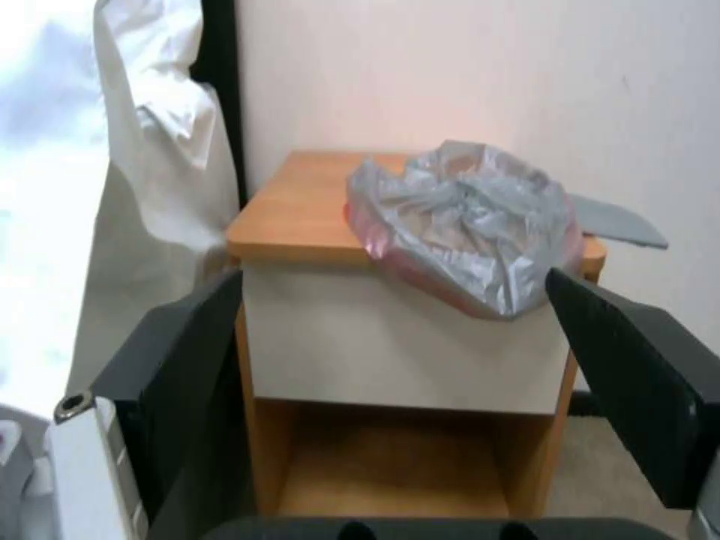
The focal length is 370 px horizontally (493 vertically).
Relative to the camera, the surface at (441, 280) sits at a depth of 0.32 m.
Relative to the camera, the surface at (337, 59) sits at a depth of 0.62 m.
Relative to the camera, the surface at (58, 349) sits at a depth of 0.11 m.
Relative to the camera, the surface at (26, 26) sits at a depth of 0.11 m.
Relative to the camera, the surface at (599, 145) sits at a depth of 0.64 m.
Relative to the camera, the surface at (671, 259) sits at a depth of 0.69 m.
